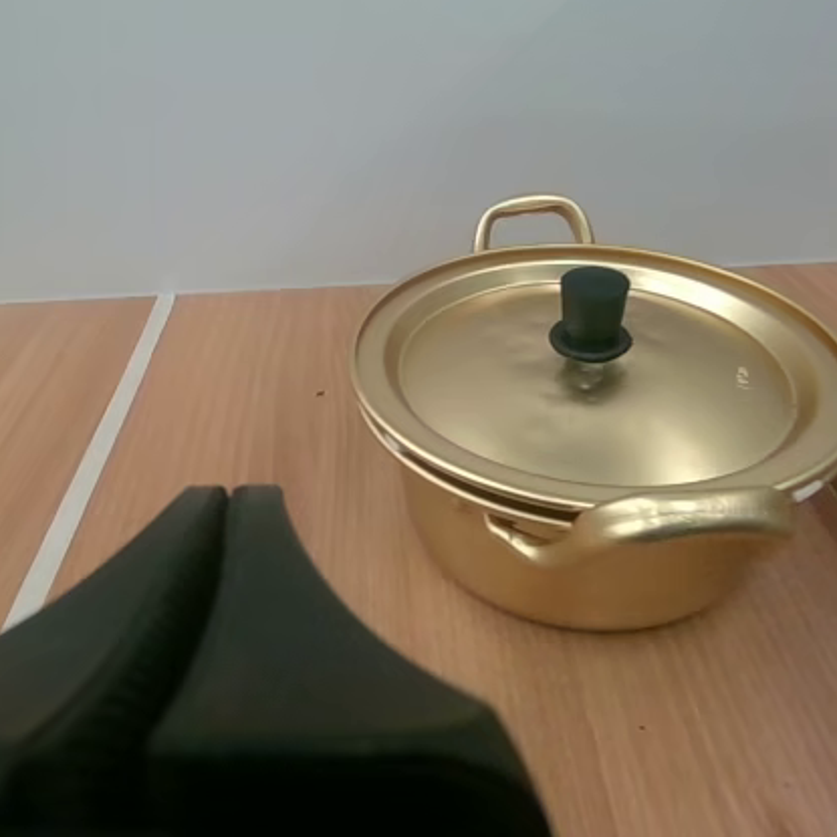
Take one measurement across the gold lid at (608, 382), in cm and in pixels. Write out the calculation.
True span ~ 17.0 cm
Edge pixels: (394, 288), (826, 478)
Span in the image = sqrt((826 - 394)**2 + (478 - 288)**2) = 472 px
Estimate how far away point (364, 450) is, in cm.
36.2
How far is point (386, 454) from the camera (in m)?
0.358
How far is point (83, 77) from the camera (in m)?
0.439
